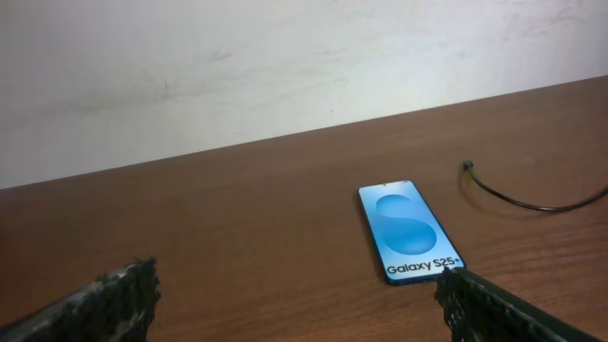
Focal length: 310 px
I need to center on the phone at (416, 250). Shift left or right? Right.
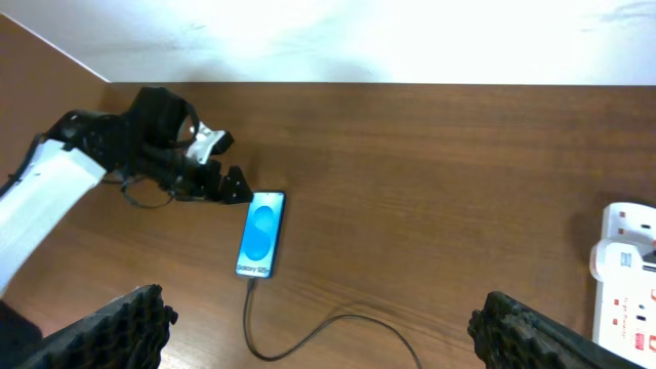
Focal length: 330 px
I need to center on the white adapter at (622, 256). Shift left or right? Right.
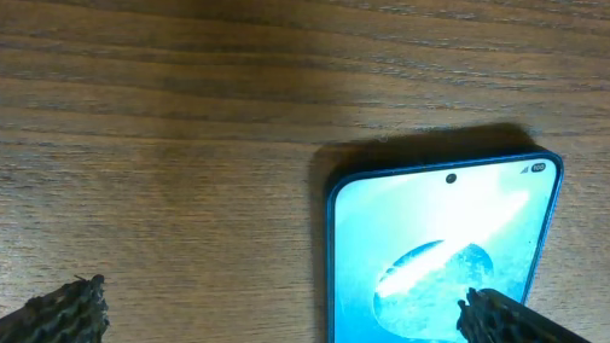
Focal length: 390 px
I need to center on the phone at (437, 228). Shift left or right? Right.
